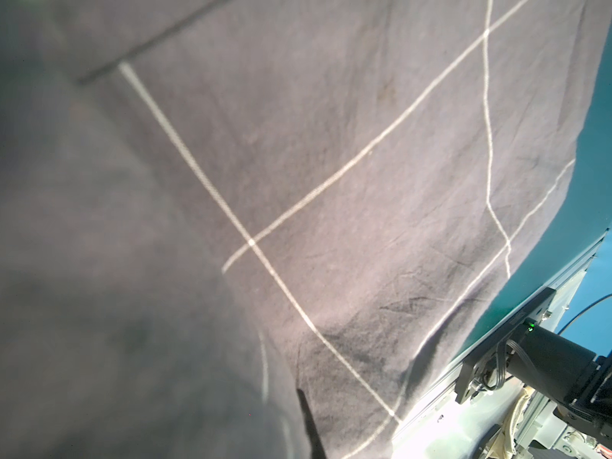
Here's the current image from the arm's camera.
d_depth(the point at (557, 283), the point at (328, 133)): 31.1 cm
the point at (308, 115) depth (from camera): 7.1 cm
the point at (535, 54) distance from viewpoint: 11.7 cm
